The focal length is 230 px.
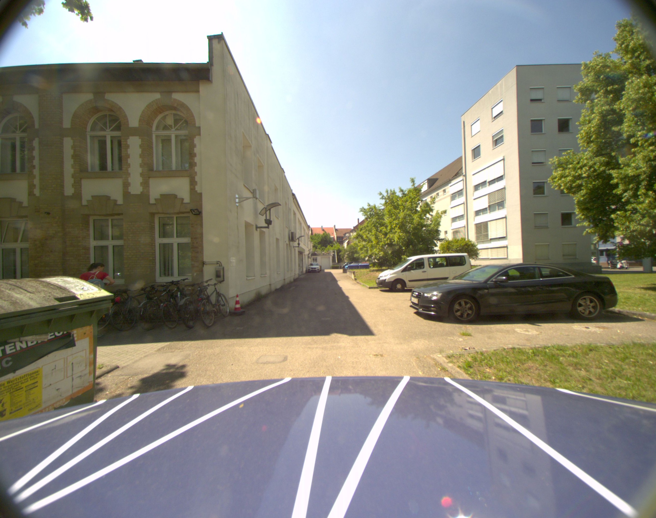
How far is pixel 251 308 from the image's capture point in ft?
29.1

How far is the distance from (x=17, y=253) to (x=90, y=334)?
35.6ft

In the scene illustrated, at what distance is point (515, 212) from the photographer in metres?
23.0

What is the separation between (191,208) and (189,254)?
5.51 ft

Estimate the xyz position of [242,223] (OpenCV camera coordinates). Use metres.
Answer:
(-3.27, -1.43, 8.70)

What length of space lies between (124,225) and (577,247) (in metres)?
34.1

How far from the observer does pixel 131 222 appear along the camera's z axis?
7252 mm

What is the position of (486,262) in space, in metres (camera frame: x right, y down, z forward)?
(18.28, 0.07, 26.72)

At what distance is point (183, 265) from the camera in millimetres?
8025

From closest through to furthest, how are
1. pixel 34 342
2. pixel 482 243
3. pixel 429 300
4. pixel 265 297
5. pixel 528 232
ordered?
pixel 34 342 → pixel 429 300 → pixel 265 297 → pixel 528 232 → pixel 482 243

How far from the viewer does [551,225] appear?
22340 mm

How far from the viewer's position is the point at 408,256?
19.3 meters

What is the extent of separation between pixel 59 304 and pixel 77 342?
39 cm

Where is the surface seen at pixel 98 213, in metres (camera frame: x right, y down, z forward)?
(-7.21, -1.49, 7.18)

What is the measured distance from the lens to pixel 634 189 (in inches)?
332

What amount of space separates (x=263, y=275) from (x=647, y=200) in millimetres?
15272

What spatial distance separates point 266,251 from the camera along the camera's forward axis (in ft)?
39.7

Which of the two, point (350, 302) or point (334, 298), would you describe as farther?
point (334, 298)

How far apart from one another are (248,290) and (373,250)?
15.6 m

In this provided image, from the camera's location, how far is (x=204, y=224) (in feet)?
23.6

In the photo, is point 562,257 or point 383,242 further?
point 562,257

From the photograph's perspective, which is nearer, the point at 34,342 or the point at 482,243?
the point at 34,342

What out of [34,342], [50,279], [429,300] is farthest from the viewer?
[50,279]
